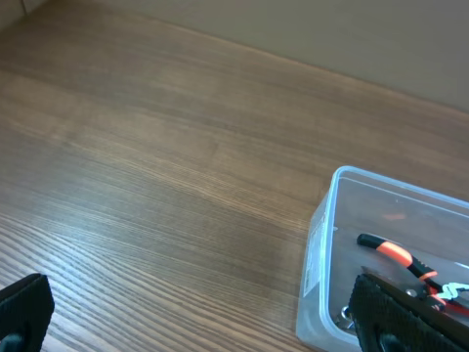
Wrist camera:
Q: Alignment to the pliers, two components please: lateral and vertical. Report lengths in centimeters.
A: 26.6 centimetres right and 20.2 centimetres down in the end effector's frame.
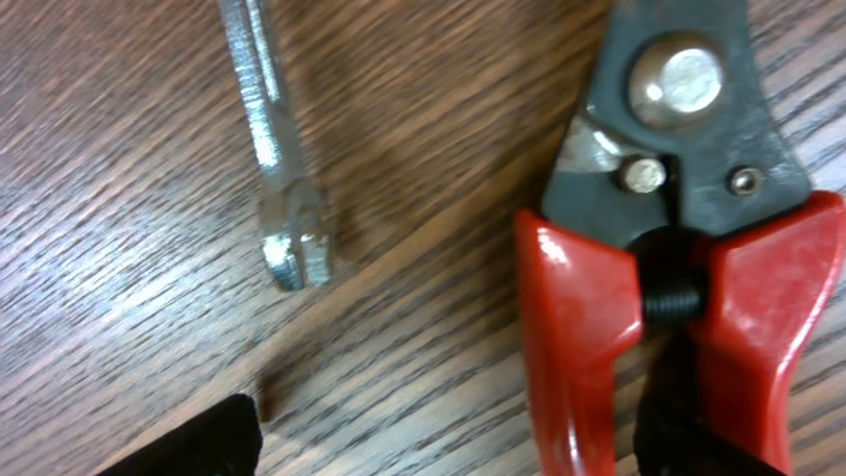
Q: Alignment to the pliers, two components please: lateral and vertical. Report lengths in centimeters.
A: 4.1 centimetres right and 3.9 centimetres up in the end effector's frame.
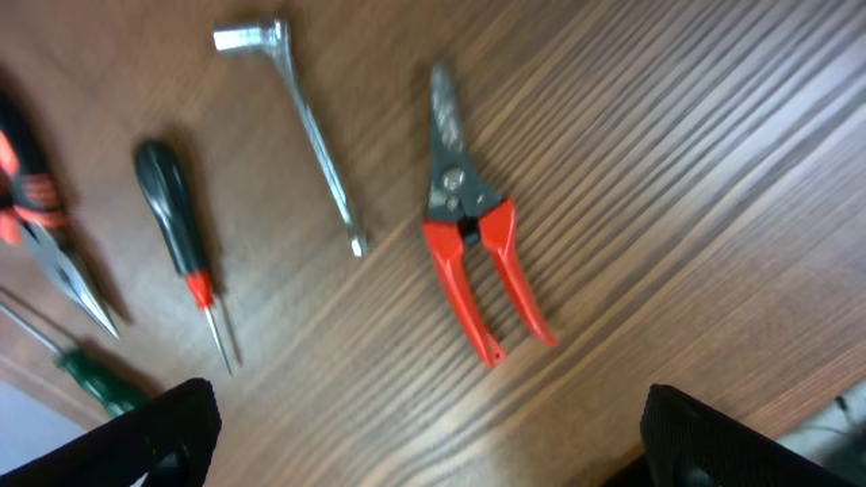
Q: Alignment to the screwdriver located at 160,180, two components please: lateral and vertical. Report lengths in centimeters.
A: 14.0 centimetres left and 0.6 centimetres up in the end effector's frame.
